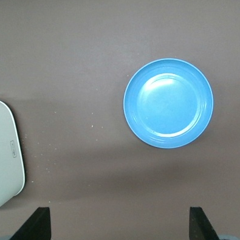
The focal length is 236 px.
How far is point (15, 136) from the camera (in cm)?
52.3
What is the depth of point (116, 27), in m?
0.523
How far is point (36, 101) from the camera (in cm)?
54.0
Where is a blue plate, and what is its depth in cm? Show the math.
Pixel: (167, 102)
Opposite edges: (136, 71), (200, 135)
Span in pixels = √((200 − 136)² + (135 − 71)²) = 91 px
Physical span ≈ 20.1 cm
Depth = focal length × physical span / span in pixels = 236 × 20.1 / 91 = 52.1 cm
